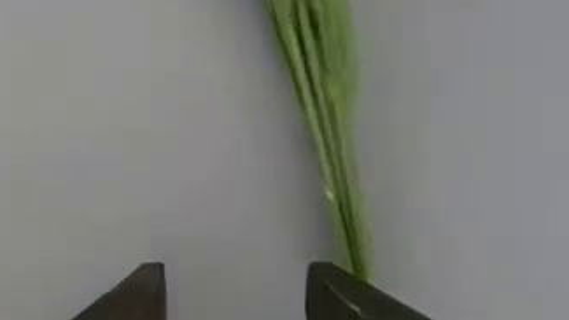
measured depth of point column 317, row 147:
5.4 inches
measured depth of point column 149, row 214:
5.0 inches
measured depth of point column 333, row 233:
5.3 inches
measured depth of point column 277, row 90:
5.5 inches
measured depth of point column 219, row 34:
5.6 inches
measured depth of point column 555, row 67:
6.1 inches
